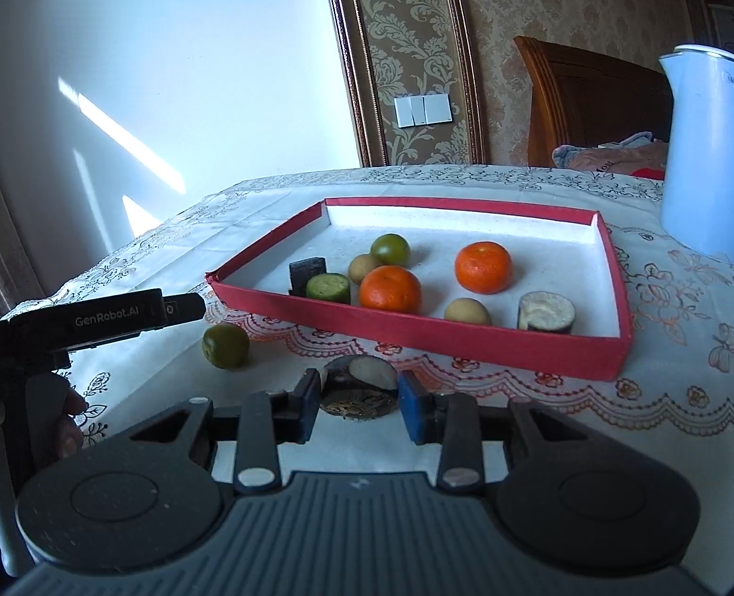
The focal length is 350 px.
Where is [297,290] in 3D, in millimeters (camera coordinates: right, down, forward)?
(-54, -6, 269)

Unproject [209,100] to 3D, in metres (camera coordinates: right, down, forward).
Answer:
(-0.442, -0.557, 0.800)

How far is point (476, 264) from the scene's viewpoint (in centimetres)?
24.1

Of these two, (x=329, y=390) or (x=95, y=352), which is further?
(x=95, y=352)

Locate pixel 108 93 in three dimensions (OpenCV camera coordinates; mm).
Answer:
(-763, -604, 684)

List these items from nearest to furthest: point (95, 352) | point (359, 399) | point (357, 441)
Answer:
point (359, 399) < point (357, 441) < point (95, 352)

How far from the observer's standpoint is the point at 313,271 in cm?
27.1

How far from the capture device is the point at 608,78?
0.958 metres

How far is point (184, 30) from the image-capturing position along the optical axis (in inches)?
26.42

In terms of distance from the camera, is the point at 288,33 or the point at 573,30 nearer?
the point at 288,33

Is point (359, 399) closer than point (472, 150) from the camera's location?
Yes

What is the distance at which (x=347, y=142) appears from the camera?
3.057 feet

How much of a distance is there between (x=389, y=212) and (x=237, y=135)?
0.727 meters

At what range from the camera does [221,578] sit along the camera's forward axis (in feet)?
0.106

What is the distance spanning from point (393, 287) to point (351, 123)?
811mm

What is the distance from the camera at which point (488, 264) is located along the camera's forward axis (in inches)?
9.37

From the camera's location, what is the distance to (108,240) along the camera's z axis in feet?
2.899

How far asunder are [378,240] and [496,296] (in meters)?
0.112

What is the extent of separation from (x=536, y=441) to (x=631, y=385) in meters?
0.152

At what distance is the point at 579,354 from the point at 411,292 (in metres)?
0.114

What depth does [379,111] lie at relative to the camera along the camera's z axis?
881mm

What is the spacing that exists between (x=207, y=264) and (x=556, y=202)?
0.452 metres

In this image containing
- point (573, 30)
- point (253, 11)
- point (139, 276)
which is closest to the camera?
point (139, 276)
